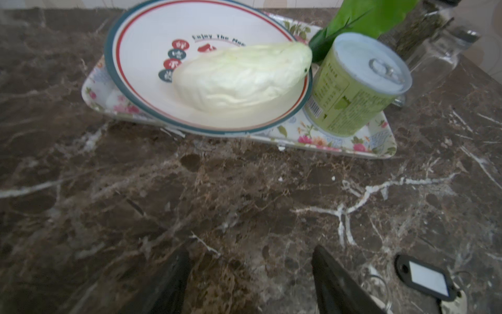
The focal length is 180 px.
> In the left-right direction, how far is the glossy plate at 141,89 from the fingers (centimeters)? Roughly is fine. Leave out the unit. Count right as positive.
-9
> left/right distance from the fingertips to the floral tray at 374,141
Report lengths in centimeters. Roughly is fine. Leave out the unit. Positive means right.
+15
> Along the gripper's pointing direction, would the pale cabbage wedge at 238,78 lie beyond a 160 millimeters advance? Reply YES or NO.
NO.
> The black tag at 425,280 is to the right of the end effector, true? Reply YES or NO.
YES.
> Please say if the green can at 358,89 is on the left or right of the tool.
right
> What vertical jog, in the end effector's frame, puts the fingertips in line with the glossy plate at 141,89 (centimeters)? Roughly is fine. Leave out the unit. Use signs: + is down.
-7
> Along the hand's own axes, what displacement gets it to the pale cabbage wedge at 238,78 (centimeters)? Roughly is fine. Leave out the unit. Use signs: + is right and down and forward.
-1, -8, +9
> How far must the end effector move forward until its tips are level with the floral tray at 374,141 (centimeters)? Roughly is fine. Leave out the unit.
12
